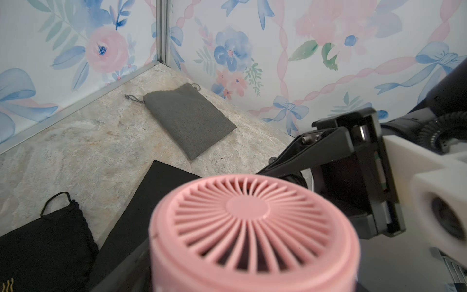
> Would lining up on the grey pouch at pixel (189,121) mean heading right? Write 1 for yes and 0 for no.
0
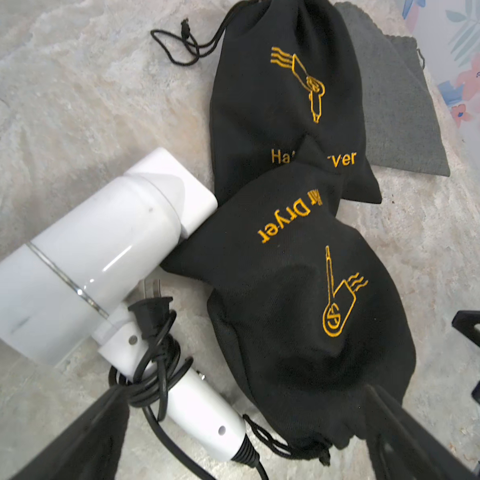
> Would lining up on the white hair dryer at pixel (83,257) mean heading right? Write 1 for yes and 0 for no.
0
